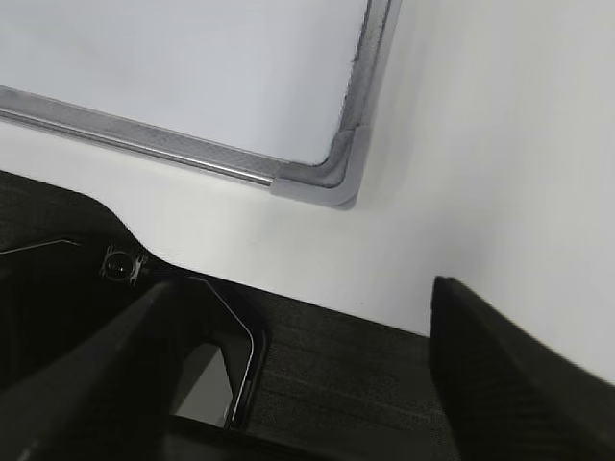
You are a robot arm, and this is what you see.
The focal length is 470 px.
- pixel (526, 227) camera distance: 25.6 cm
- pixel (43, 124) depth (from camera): 25.0 cm
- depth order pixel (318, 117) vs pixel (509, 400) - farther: Pixel (318, 117)
